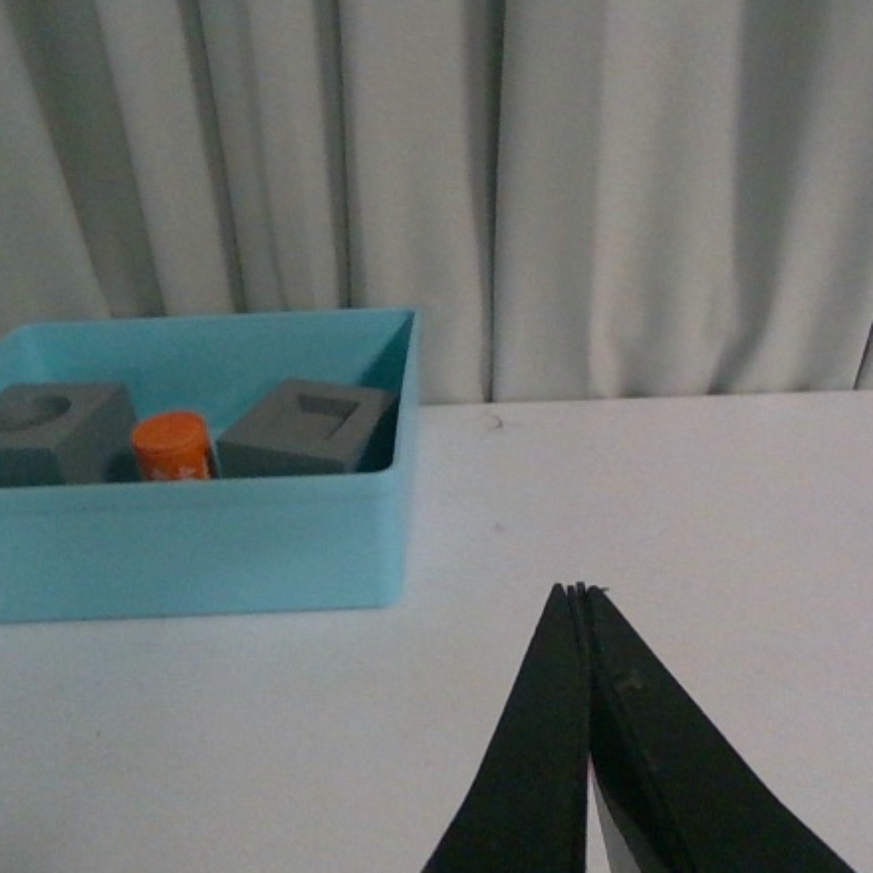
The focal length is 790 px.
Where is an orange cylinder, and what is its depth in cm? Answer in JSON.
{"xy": [169, 443], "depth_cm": 48.9}
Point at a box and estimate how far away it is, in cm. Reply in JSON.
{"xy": [245, 544], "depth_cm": 44.3}
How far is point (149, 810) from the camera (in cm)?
36.7
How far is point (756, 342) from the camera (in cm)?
67.3
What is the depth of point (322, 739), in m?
0.400
